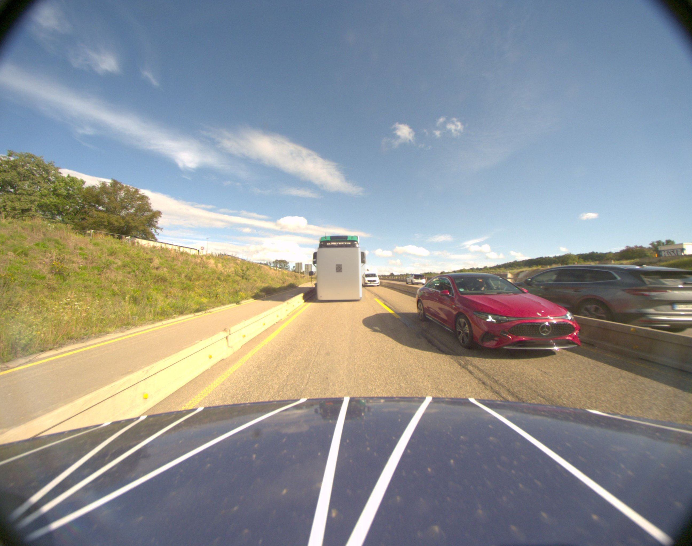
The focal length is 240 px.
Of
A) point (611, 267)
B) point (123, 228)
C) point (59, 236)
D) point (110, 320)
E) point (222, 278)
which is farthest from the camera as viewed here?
point (611, 267)

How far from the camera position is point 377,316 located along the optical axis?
9.26 metres

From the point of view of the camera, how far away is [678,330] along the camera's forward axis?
4.20m

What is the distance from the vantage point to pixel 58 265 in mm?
10543

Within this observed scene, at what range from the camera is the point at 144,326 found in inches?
318

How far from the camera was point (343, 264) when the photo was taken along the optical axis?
13062 mm

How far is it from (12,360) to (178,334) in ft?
9.70

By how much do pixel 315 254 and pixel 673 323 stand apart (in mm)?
11952

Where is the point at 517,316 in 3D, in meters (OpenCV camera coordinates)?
(3.43, 0.82, 4.89)

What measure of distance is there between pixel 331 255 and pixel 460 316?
1046 cm

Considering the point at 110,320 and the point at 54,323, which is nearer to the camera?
the point at 54,323

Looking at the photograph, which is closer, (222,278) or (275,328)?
(275,328)

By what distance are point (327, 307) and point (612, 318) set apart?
31.9ft

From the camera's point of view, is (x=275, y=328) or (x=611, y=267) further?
(x=611, y=267)

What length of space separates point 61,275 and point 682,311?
18587mm

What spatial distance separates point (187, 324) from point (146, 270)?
666cm

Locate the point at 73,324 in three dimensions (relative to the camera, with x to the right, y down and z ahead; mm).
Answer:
(-7448, 1330, 6597)

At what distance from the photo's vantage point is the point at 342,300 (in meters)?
15.2

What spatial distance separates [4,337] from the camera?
5.21 meters

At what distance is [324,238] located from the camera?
14956 millimetres

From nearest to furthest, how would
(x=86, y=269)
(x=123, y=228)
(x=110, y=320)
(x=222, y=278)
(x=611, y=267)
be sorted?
(x=110, y=320) < (x=86, y=269) < (x=222, y=278) < (x=123, y=228) < (x=611, y=267)

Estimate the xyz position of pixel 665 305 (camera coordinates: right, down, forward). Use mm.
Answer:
(5691, 539, 4350)

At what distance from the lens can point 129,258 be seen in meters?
14.9
